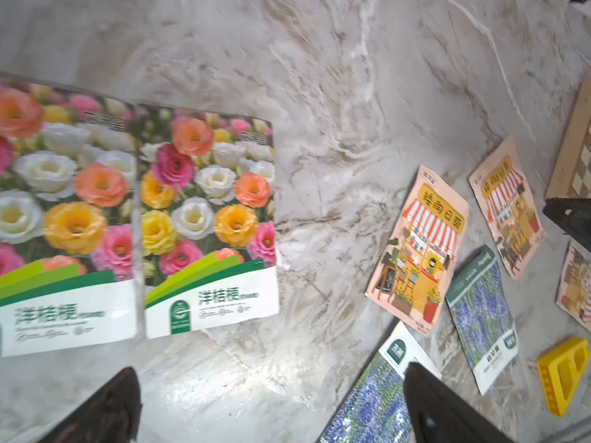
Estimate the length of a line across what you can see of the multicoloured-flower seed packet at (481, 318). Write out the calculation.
Actual span ≈ 16.4 cm
Endpoints: (467, 264), (497, 375)
Apparent span = √((497 - 467)² + (375 - 264)²) = 115 px
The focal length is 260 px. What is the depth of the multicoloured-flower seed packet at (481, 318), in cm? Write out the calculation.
Depth = focal length × actual span / apparent span = 260 × 16.4 / 115 = 37.1 cm
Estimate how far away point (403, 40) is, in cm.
32.2
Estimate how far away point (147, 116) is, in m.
0.21
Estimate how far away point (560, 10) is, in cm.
46.2
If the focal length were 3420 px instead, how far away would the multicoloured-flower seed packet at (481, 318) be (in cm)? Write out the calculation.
Depth = focal length × actual span / apparent span = 3420 × 16.4 / 115 = 487.7 cm
